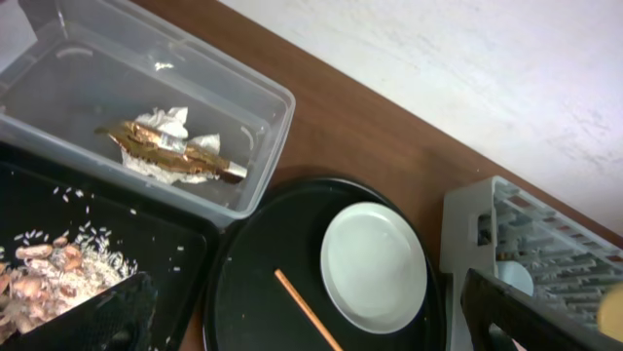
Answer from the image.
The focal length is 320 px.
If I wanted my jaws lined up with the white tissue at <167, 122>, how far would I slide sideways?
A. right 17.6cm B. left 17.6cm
B. left 17.6cm
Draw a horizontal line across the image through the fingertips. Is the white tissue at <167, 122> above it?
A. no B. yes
B. yes
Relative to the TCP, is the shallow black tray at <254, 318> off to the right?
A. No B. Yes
A. No
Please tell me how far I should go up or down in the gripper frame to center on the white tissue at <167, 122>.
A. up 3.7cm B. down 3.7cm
B. down 3.7cm
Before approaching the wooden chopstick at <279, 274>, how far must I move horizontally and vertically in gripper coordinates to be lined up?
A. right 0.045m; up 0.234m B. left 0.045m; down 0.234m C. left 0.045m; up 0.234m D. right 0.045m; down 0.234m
B. left 0.045m; down 0.234m
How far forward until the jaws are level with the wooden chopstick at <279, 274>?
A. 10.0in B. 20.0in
A. 10.0in
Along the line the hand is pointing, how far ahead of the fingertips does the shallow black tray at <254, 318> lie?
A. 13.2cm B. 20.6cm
B. 20.6cm
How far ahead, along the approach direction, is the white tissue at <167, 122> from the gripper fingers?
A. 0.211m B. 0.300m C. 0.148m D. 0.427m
B. 0.300m
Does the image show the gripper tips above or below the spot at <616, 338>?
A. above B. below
A. above
